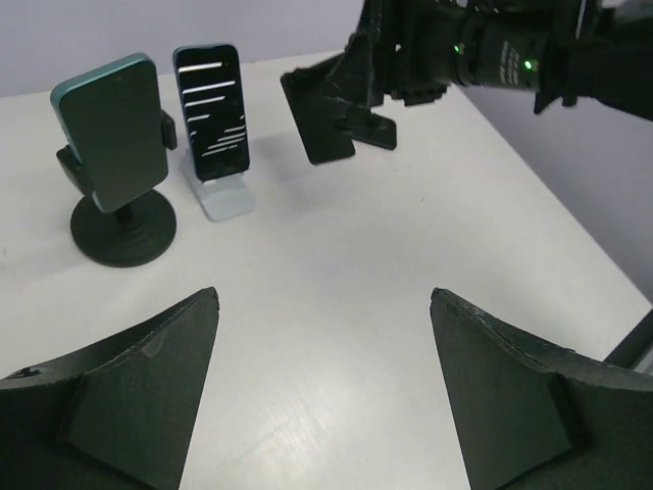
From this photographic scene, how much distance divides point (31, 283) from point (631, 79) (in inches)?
21.24

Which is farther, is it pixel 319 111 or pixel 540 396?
pixel 319 111

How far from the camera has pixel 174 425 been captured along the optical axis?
0.352ft

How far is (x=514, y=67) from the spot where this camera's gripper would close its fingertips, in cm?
24.5

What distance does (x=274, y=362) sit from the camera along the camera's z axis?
44.6 centimetres

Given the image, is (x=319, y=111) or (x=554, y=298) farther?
(x=554, y=298)

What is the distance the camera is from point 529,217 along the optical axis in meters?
0.696

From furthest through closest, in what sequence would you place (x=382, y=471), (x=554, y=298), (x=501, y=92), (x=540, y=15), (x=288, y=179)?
1. (x=501, y=92)
2. (x=554, y=298)
3. (x=288, y=179)
4. (x=382, y=471)
5. (x=540, y=15)

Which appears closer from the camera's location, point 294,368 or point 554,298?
point 294,368

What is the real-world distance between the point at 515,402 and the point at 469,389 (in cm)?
2.7

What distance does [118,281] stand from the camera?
0.437 m

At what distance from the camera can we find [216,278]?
0.474 m

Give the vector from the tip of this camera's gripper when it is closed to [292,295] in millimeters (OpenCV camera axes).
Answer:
(-43, 37, 342)

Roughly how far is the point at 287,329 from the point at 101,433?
399mm

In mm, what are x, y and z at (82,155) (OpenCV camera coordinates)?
(-176, -68, 282)

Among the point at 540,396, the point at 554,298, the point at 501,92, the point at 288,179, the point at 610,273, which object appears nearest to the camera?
the point at 540,396

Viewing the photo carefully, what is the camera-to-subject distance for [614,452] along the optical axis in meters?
0.057

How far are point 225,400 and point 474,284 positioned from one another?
38.0 cm

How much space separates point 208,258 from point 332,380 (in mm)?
204

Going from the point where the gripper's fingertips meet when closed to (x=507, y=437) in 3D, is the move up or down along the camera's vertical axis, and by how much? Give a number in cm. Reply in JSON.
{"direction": "down", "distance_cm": 2.3}

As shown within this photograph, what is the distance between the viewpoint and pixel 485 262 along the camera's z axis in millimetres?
613

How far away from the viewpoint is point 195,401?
0.404 feet

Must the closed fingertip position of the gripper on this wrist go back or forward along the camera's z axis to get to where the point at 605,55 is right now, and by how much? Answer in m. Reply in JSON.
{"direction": "forward", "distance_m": 0.095}

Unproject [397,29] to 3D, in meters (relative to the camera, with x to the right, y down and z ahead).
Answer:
(0.057, -0.184, 0.329)

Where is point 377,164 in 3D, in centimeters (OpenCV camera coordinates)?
(7.7, -13.9, 64.7)

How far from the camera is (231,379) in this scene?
42.4 centimetres

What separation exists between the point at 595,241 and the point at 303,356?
2.092 feet
